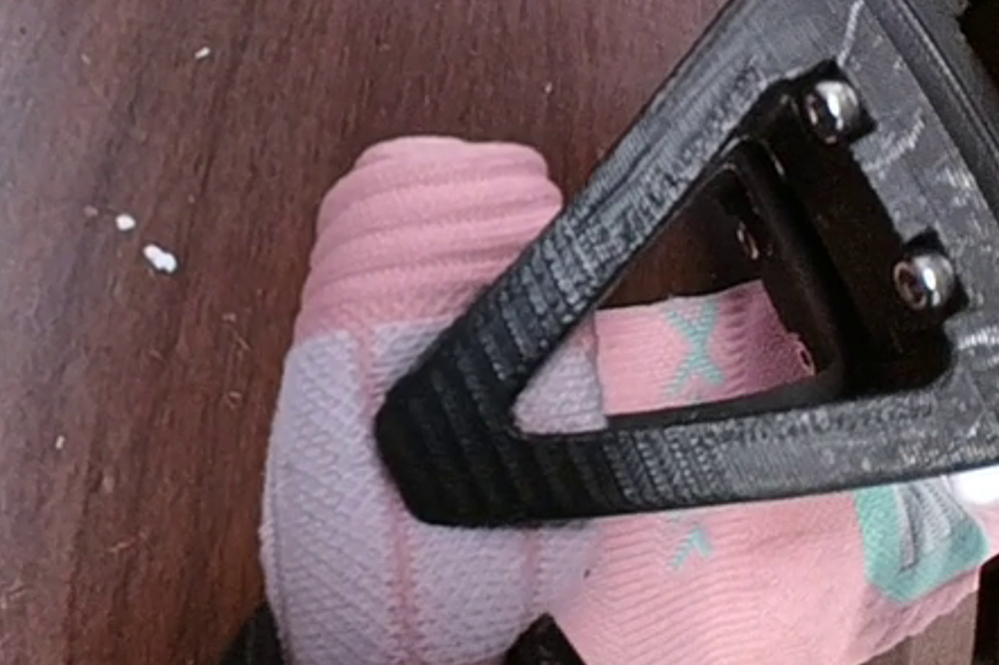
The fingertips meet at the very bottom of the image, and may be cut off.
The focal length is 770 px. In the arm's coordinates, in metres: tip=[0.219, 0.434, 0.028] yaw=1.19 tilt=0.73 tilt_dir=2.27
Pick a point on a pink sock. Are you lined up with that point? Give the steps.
Pink sock: at (398, 557)
Going straight down, the gripper lands at: (398, 645)
Error right in the image ≈ -0.008 m
Error up in the image ≈ 0.016 m
Image right, in the arm's axes = (cos(yaw), sin(yaw)) = (cos(1.19), sin(1.19)) = (0.372, 0.928)
Image up, in the arm's axes = (-sin(yaw), cos(yaw)) = (-0.928, 0.372)
Move = error right * image right + error up * image up = -0.008 * (0.372, 0.928) + 0.016 * (-0.928, 0.372) = (-0.018, -0.001) m
Goal = tip + move = (0.219, 0.434) + (-0.018, -0.001) = (0.201, 0.433) m
Distance to move = sqrt((-0.018)^2 + (-0.001)^2) = 0.018 m
Lined up (within 0.02 m)? 0.018 < 0.02, so yes
